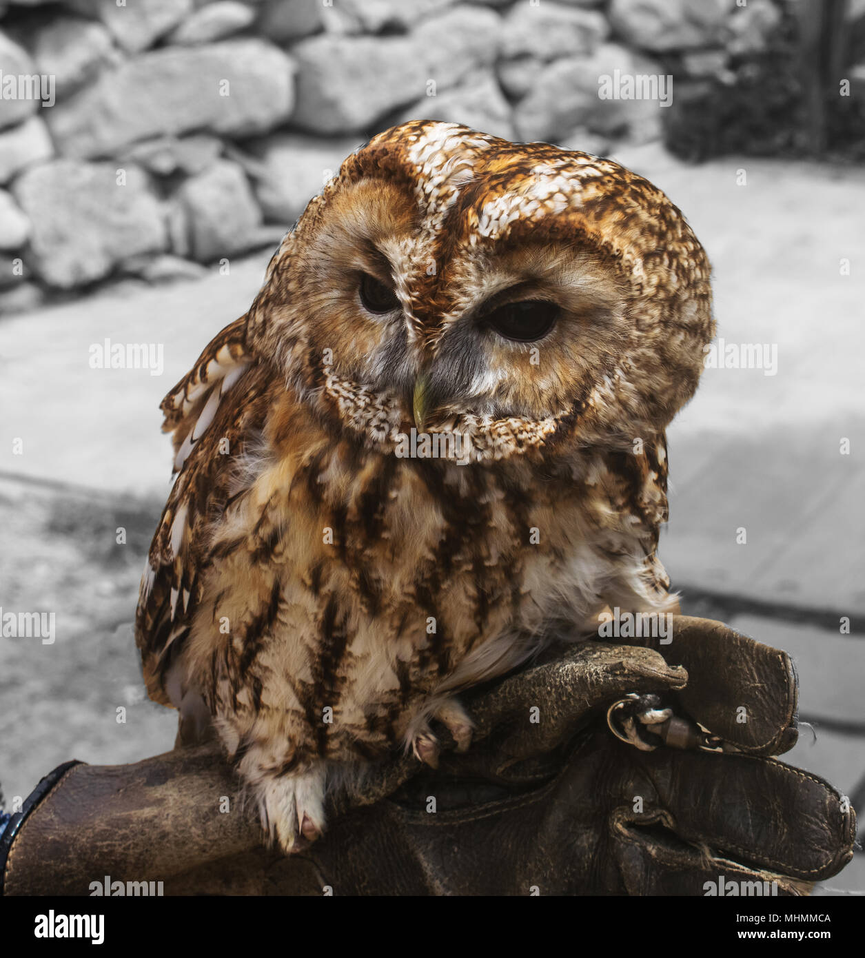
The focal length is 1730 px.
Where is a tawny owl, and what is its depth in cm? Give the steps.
Pixel: (389, 513)
Endpoints: (228, 754), (607, 162)
Size in pixels = √((607 − 228)² + (754 − 162)²) = 703 px
Real size ≈ 25.4 cm
Distance from the camera = focal length × real size / size in pixels = 1730 × 25.4 / 703 = 62.5 cm
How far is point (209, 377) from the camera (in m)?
0.679
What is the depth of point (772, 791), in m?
0.606
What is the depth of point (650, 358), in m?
0.591
